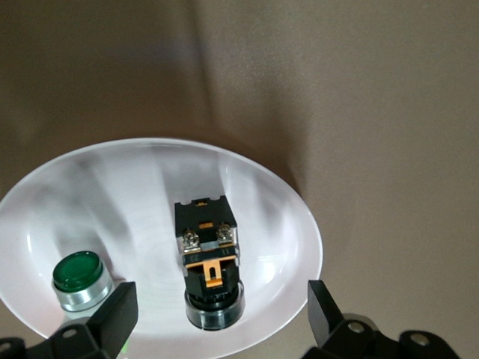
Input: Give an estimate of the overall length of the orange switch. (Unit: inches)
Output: 2.8
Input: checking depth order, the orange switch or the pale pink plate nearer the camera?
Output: orange switch
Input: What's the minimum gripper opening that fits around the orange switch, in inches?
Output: 1.0
